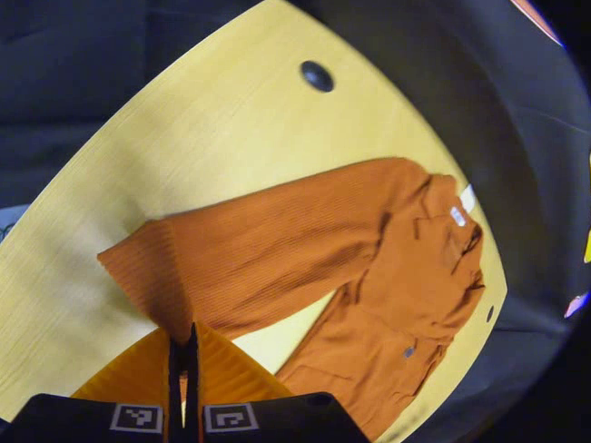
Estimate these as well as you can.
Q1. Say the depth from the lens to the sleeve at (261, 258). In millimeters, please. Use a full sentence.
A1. The sleeve at (261, 258) has a depth from the camera of 257mm.

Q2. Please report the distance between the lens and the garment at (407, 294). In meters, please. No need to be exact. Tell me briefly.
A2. The camera is separated from the garment at (407, 294) by 0.36m.

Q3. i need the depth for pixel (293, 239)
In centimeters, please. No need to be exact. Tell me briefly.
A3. Along the camera's viewing axis, pixel (293, 239) is 27cm out.

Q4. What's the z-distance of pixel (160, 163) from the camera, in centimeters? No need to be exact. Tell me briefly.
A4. Pixel (160, 163) sits 22cm from the camera.

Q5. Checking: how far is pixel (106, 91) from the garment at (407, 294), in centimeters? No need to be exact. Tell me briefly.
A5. Between pixel (106, 91) and the garment at (407, 294), the distance is 75cm.

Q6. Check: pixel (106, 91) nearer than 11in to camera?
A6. no

